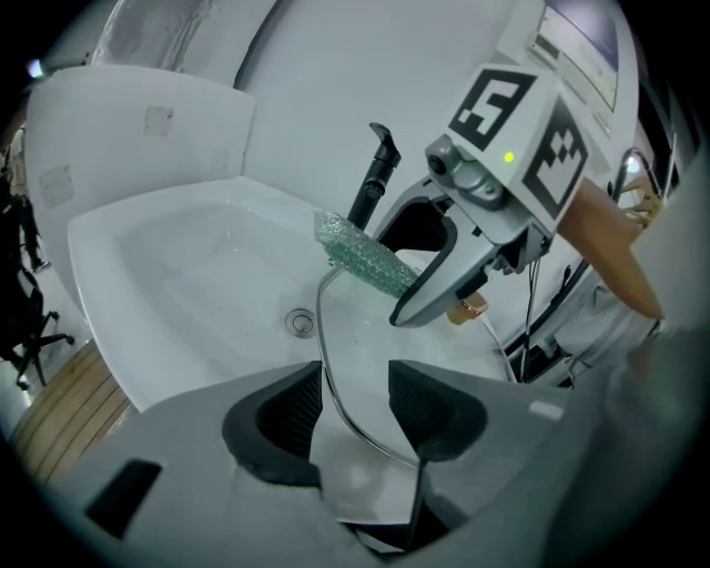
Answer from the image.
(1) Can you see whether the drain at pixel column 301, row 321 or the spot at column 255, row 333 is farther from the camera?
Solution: drain at pixel column 301, row 321
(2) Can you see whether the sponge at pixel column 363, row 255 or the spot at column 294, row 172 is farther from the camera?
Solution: spot at column 294, row 172
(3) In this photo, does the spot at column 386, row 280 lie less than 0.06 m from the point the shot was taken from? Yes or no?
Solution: No
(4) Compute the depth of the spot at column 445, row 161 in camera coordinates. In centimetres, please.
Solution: 9.5
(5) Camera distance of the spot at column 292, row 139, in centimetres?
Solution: 32.9
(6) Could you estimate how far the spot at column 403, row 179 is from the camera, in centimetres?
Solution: 33.0
